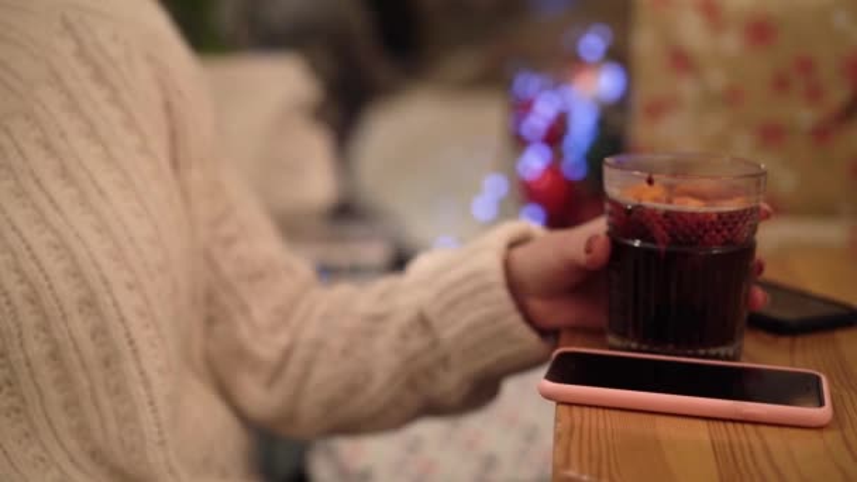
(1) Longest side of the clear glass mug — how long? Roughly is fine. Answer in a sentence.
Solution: A ruler laid along the clear glass mug would read about 0.10 m.
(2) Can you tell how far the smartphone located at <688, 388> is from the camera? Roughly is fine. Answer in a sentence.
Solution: The picture puts the smartphone located at <688, 388> at a depth of 0.67 m.
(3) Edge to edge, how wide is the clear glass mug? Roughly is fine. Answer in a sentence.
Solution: The clear glass mug is roughly 0.07 m across.
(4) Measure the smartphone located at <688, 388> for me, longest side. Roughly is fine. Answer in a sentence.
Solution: Taking its longest dimension, the smartphone located at <688, 388> measures about 0.14 m.
